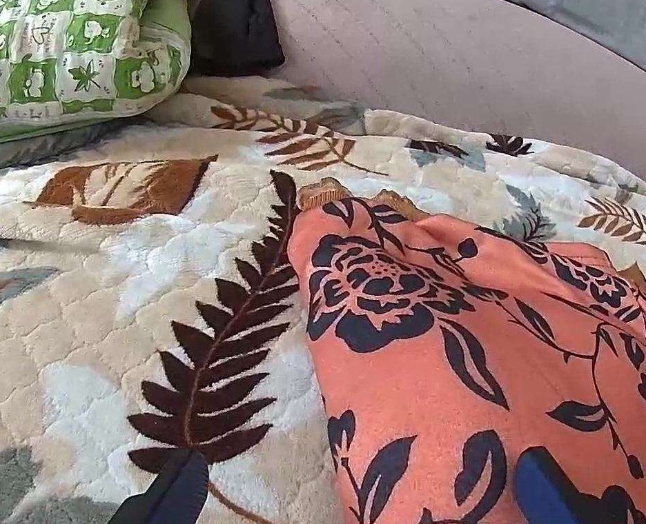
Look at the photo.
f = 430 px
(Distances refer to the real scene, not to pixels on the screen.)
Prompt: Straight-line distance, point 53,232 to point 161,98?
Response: My estimate is 158 millimeters.

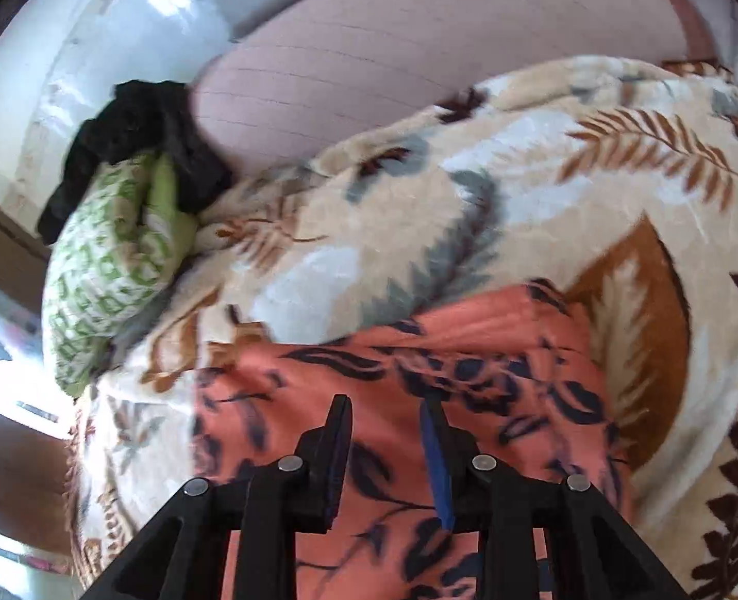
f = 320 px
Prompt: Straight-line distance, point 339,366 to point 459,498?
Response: My estimate is 99 millimeters.

